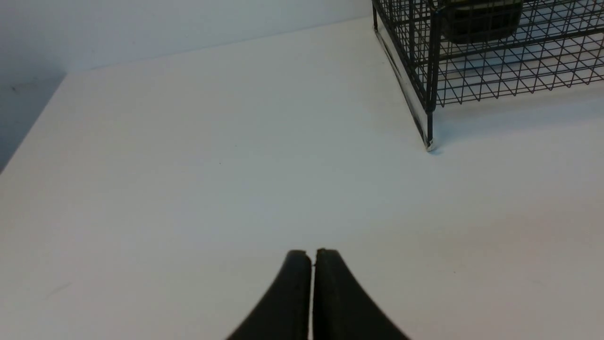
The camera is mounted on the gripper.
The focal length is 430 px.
Determine whether the spot at pixel column 84, row 276 or the spot at pixel column 309, row 20 is closer to the camera.
The spot at pixel column 84, row 276

Say whether the spot at pixel column 305, row 201 is located less than 30 centimetres from the camera that shot this.
No

which of the spot at pixel column 490, row 214 and the spot at pixel column 446, row 299 does the camera see from farther away
The spot at pixel column 490, row 214

Estimate depth: the spot at pixel column 550, row 211. A rough figure will do. Write numbers in words.
Thirty-one centimetres

depth from camera for the spot at pixel column 538, row 182
A rough figure will do. Write numbers in words.
Thirty-three centimetres

